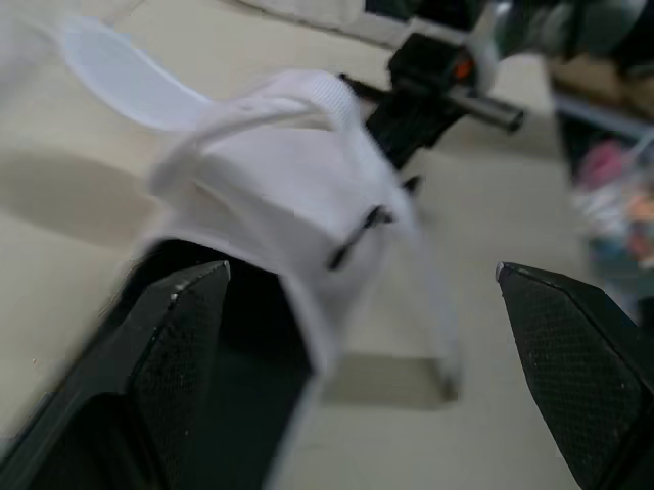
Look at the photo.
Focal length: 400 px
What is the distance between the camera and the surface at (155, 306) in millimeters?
Roughly 70 mm.

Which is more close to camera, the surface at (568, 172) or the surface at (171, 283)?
The surface at (171, 283).

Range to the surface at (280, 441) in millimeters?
Roughly 152 mm.

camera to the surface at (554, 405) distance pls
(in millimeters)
Roughly 76 mm.

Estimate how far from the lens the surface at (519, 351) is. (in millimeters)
Roughly 92 mm.

